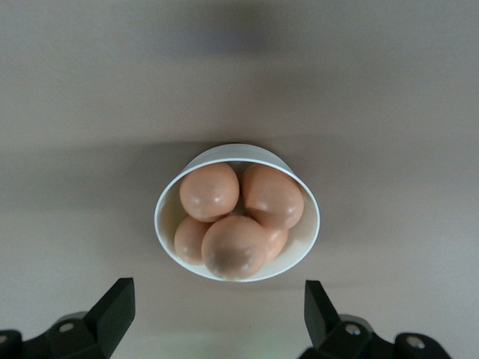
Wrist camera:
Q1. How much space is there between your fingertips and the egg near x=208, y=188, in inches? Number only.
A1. 2.5

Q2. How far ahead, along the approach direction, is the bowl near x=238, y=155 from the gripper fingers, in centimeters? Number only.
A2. 4.0

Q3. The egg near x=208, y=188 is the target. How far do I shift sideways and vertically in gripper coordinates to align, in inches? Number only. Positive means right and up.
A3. (-0.4, 2.0)

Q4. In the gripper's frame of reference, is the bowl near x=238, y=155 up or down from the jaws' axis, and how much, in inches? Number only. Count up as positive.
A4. 2.9

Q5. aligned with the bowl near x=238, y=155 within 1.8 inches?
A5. No

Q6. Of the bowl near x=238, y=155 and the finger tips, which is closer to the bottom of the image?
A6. The finger tips

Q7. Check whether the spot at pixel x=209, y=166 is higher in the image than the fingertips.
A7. Yes

